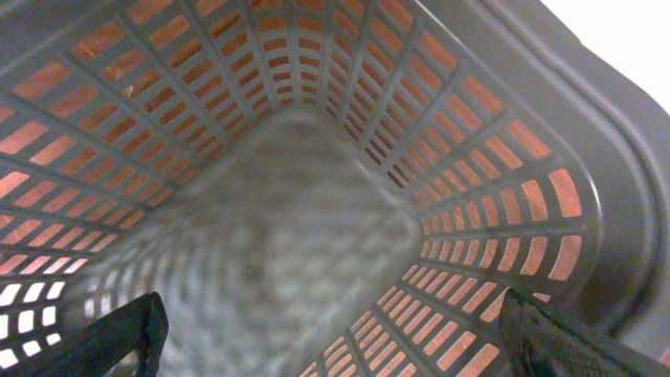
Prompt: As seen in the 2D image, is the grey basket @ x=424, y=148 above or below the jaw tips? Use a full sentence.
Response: In the 2D image, the grey basket @ x=424, y=148 is above the jaw tips.

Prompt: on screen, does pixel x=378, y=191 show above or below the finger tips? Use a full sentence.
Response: In the image, pixel x=378, y=191 is above the finger tips.

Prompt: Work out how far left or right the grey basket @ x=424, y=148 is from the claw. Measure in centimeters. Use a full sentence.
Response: The TCP must translate sideways to align with the grey basket @ x=424, y=148, by 7.2 cm to the right.

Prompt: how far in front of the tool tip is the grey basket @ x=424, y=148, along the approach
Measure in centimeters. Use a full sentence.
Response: The remaining forward travel before the fingers are even with the grey basket @ x=424, y=148 is 19.2 cm.

